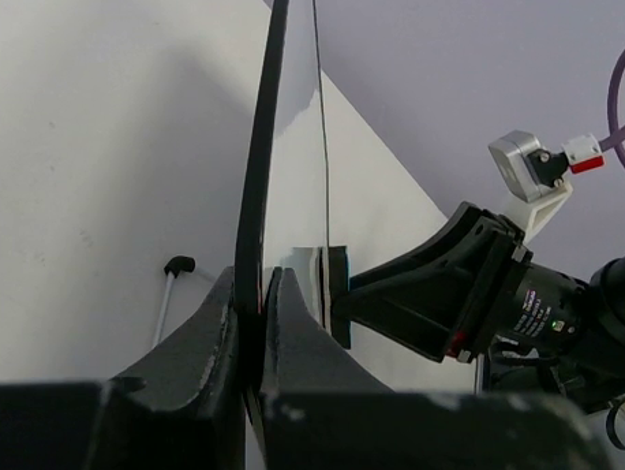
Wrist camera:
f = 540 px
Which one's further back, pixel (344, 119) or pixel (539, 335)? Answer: pixel (344, 119)
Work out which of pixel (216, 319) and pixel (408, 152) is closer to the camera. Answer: pixel (216, 319)
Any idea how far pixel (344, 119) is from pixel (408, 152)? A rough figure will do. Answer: 159 mm
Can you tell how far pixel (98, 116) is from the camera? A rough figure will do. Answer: 405 mm
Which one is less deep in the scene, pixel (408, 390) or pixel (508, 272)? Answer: pixel (508, 272)
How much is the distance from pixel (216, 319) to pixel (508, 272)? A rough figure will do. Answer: 278 mm
